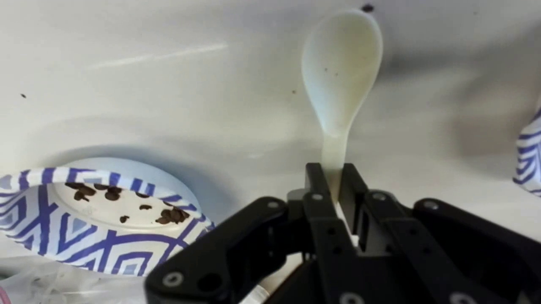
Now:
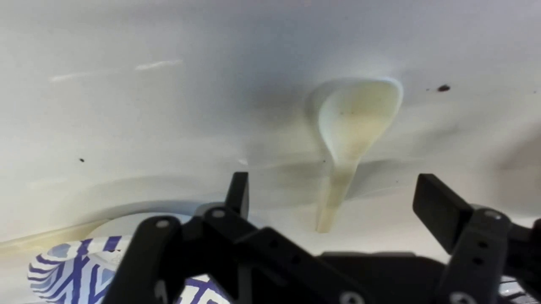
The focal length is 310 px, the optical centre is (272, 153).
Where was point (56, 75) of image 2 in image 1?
out of view
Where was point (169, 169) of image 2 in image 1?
[110, 108]
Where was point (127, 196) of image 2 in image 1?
[79, 139]
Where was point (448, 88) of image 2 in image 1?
[372, 7]
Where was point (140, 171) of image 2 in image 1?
[83, 110]
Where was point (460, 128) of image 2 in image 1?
[402, 61]
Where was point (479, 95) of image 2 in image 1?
[413, 17]
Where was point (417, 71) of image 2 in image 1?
out of view
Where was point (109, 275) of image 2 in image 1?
[81, 225]
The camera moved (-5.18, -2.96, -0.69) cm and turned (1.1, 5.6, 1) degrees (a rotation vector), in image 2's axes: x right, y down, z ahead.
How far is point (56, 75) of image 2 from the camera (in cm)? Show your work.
Same point in image 1: out of view, so can't triangulate
Depth by eye ≈ 12.6 cm
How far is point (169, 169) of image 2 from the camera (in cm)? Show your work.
Same point in image 1: (110, 108)
Lens distortion: small
Corrected for the turn = (110, 108) rotated by (-1.1, -5.6, -1) degrees = (69, 115)
Parallax in x = 69 − 169 = -100 px
Pixels from centre = 69 − 272 = -203 px
Depth = (focal length × move right − pixels from centre × move ahead) ÷ parallax = (310 × (-5.18) − (-203) × (-0.69)) ÷ (-100) = (-1605.8 − 140.07) ÷ (-100) = -1745.87 ÷ (-100) = 17.5 cm
